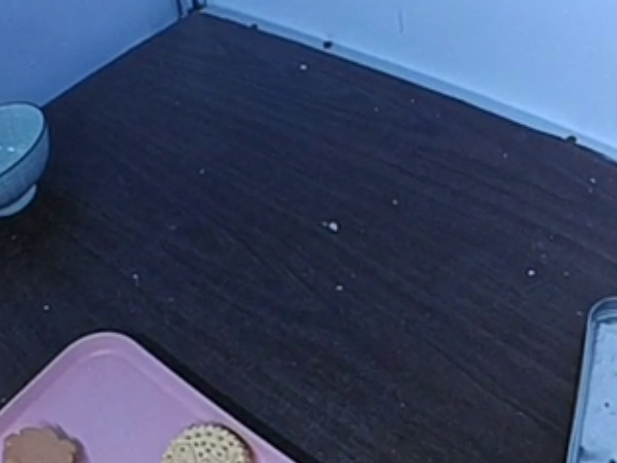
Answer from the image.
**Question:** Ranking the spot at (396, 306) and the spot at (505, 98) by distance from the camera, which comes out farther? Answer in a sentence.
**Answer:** I think the spot at (505, 98).

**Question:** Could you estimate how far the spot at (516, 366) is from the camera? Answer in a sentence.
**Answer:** It's roughly 35.8 cm from the lens.

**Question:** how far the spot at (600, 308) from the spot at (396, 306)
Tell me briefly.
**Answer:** Around 12.6 cm, point to point.

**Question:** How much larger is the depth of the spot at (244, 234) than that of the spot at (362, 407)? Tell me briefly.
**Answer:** 10.8 cm.

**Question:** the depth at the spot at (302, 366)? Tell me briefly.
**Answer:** Somewhere near 38.0 cm.

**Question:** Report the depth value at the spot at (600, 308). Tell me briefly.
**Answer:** Depth: 36.9 cm.

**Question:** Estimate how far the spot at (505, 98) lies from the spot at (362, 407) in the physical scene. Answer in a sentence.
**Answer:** My estimate is 32.1 cm.

